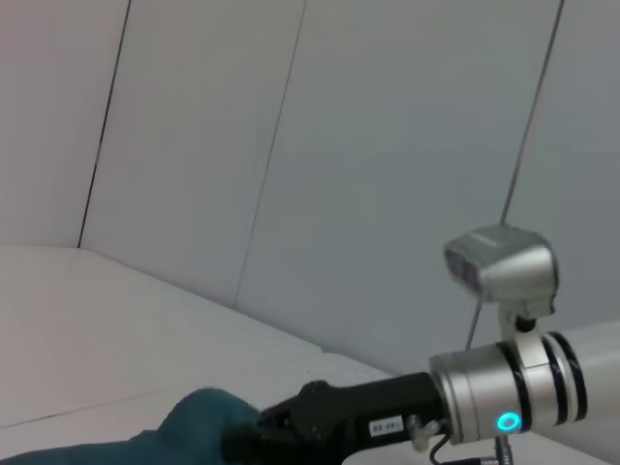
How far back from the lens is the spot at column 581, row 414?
The depth is 398 mm.
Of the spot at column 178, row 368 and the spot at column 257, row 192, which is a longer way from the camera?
The spot at column 257, row 192 is more distant.
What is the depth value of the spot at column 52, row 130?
Close to 1052 mm.
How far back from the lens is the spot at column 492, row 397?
Close to 402 mm.
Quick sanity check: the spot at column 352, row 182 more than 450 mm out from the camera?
yes
